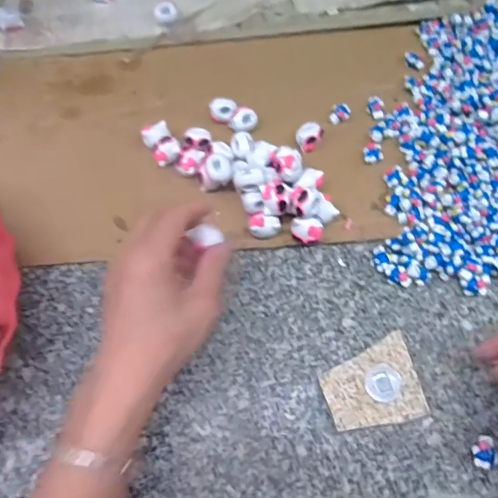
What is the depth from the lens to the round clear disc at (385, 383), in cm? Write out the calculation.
Opposite edges: (383, 363), (383, 403)
Real size across the line of sight ≈ 3.0 cm
Size in the image = 403 − 363 = 40 px
Focal length ≈ 460 px
Depth = focal length × real size / size in the image = 460 × 3.0 / 40 = 34.5 cm
